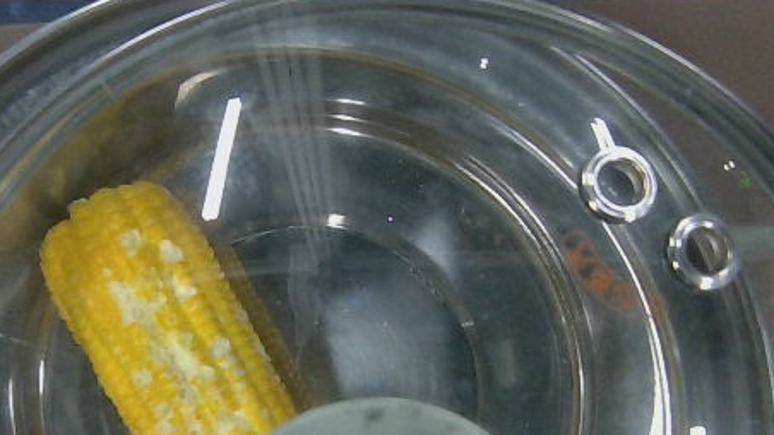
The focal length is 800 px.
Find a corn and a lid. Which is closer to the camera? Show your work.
Corn: pixel (139, 288), depth ~ 23.5 cm
Lid: pixel (475, 206), depth ~ 26.1 cm
Comparison: 23.5 < 26.1
Answer: corn
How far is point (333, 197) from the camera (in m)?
0.27
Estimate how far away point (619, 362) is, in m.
0.25
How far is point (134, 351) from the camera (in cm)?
23.7
